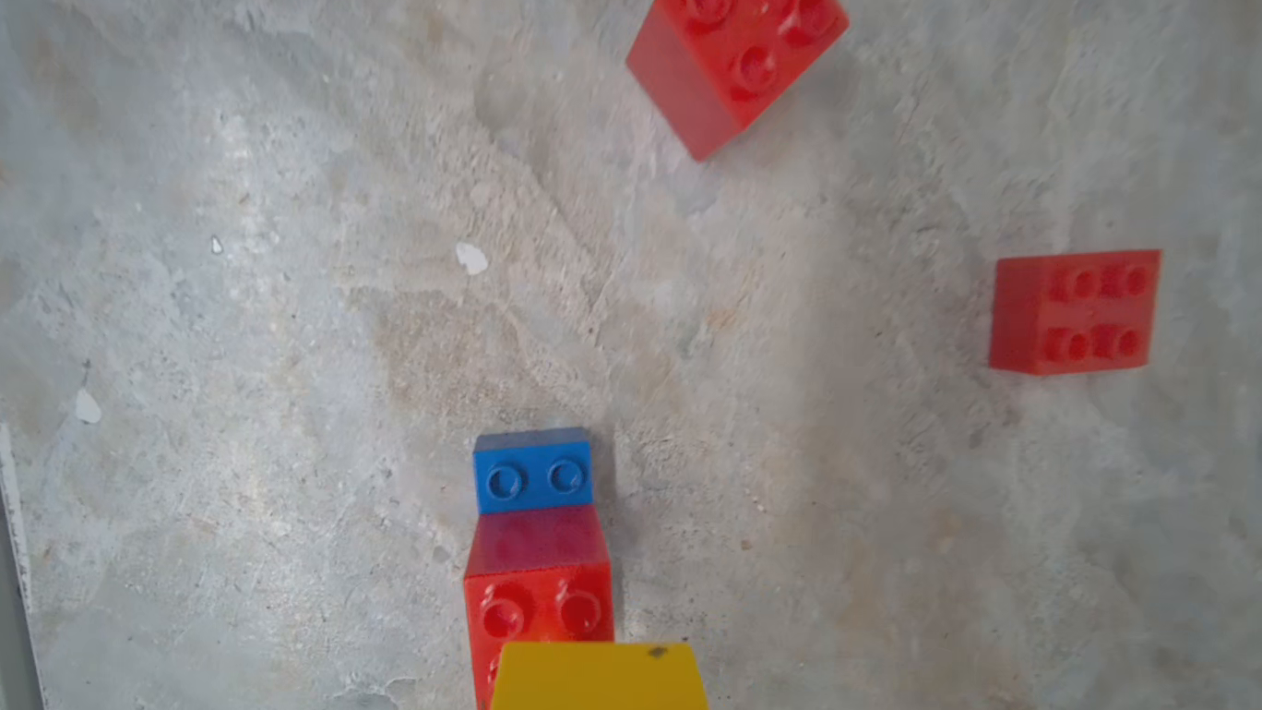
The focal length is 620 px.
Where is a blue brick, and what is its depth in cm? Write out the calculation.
Pixel: (531, 467)
Endpoints: (475, 475), (590, 465)
Span in pixels = √((590 − 475)² + (475 − 465)²) = 115 px
Actual span ≈ 3.1 cm
Depth = focal length × actual span ÷ span in pixels = 620 × 3.1 ÷ 115 = 16.7 cm
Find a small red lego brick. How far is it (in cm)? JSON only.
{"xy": [747, 17], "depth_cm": 13.8}
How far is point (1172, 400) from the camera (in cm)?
21.1
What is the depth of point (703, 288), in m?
0.184
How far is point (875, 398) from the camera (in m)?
0.197
